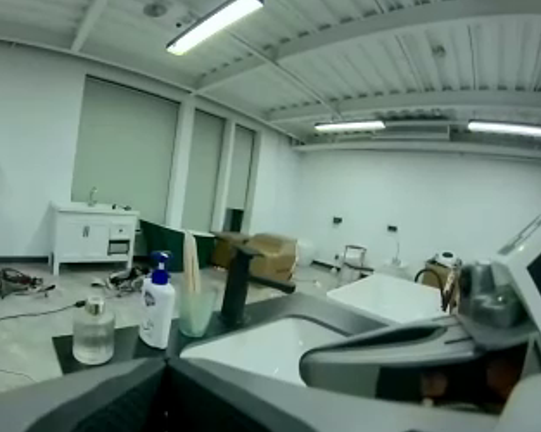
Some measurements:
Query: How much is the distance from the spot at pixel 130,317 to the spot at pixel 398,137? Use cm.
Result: approximately 475.6 cm
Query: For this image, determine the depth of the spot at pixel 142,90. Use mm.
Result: approximately 3004 mm
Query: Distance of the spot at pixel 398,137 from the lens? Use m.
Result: approximately 4.533 m
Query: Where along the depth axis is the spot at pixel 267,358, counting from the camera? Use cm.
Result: approximately 56.3 cm
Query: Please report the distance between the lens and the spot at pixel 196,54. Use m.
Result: approximately 2.779 m
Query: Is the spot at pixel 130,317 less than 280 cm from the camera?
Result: yep
